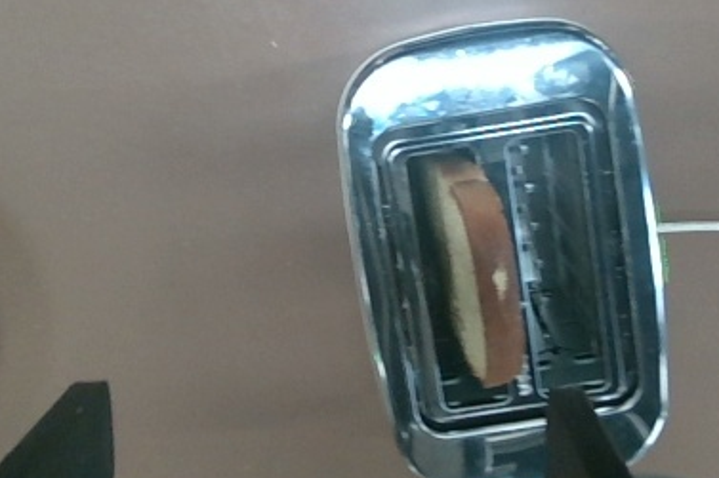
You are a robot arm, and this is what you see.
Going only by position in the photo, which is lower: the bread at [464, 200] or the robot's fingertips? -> the robot's fingertips
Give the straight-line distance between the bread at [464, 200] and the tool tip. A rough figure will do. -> 0.18 m
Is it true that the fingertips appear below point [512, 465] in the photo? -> no
